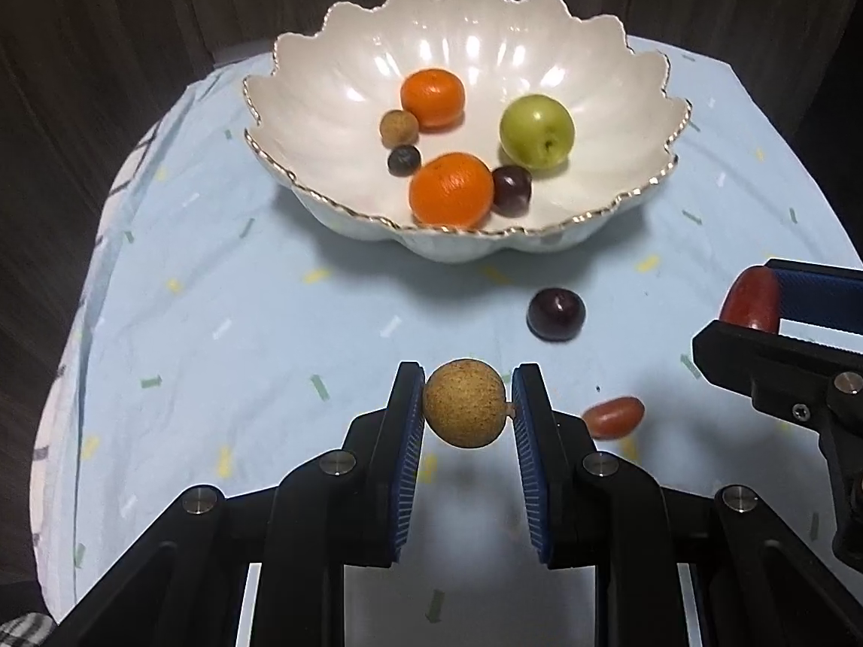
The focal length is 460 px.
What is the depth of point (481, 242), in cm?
19.7
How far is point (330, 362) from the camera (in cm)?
22.1
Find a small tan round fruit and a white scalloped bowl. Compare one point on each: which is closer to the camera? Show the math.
Small tan round fruit: pixel (463, 395), depth ≈ 10.7 cm
White scalloped bowl: pixel (332, 83), depth ≈ 32.5 cm
Comparison: 10.7 < 32.5
Closer: small tan round fruit
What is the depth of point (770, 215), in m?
0.285
